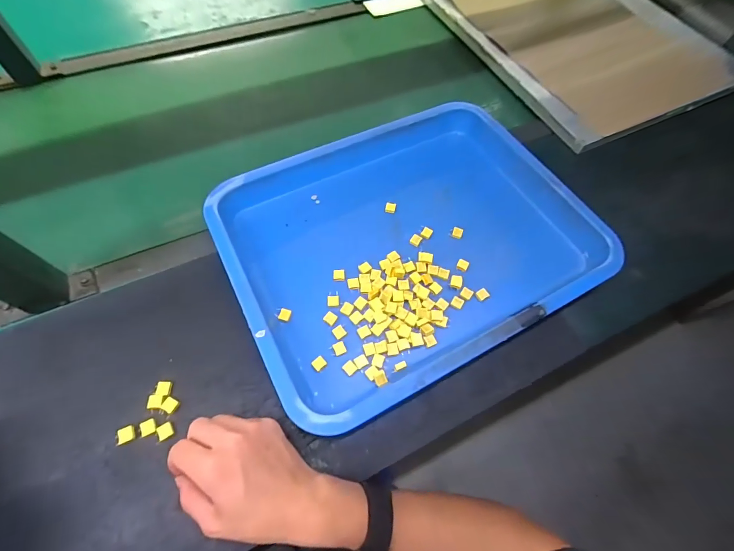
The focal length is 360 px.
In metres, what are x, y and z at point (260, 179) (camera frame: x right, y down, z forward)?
(-0.140, -0.126, 0.468)

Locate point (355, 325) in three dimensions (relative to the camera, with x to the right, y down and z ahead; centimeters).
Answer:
(-1.3, 5.7, 40.5)

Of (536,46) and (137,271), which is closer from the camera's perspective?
(137,271)

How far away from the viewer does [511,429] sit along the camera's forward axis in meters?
1.234

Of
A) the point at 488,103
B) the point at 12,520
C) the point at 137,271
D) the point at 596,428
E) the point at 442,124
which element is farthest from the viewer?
the point at 596,428

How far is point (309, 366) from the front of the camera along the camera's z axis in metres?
0.384

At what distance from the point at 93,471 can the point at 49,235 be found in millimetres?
297

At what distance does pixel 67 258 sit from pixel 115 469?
26.6 centimetres

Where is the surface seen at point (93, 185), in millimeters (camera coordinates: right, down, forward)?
(-382, -125, 498)

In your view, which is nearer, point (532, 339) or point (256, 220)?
point (532, 339)

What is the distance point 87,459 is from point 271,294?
231mm

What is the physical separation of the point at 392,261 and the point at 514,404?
1024 mm

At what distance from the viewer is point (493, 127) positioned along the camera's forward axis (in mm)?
517

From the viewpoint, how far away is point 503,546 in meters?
0.336

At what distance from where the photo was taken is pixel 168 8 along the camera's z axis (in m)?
0.691

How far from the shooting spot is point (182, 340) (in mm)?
405

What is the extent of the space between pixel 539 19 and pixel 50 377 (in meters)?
0.922

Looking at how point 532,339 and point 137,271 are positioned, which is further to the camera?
point 137,271

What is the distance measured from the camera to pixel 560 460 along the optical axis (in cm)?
117.2

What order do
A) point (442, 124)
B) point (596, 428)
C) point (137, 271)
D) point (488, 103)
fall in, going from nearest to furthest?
point (137, 271)
point (442, 124)
point (488, 103)
point (596, 428)

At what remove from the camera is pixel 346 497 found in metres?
0.316

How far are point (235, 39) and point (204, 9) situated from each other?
0.099 m

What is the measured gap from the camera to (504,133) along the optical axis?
0.515m
